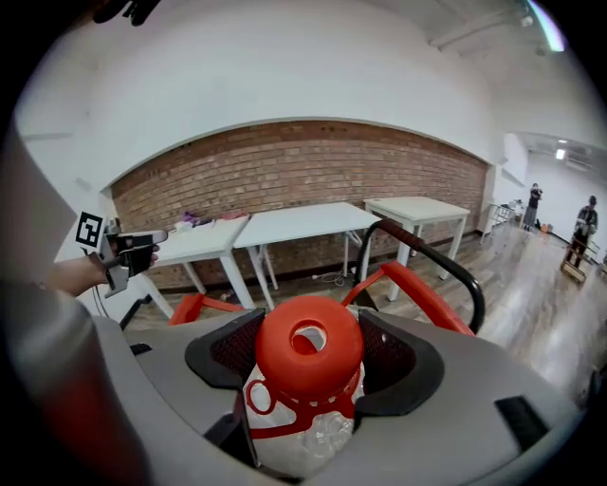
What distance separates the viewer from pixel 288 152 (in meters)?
0.994

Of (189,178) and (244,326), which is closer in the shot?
(244,326)

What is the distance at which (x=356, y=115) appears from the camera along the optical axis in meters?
0.828

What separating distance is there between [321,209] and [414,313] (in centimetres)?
112.5

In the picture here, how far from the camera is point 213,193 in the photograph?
3.297 ft

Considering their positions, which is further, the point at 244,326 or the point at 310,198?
the point at 310,198

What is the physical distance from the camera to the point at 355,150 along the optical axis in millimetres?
1066

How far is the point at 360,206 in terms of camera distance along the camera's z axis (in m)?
1.290

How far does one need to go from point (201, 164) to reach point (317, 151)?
3.057ft

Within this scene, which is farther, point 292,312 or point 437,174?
point 437,174

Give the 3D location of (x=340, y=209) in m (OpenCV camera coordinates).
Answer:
(0.207, -0.246, 1.023)

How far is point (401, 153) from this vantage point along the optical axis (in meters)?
1.127

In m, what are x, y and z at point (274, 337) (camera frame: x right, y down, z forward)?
(-0.021, 0.053, 0.071)

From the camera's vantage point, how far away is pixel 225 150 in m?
0.891

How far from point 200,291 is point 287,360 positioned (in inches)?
70.54

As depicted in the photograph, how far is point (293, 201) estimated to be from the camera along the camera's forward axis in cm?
116.5

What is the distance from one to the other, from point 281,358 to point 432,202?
62.99 inches
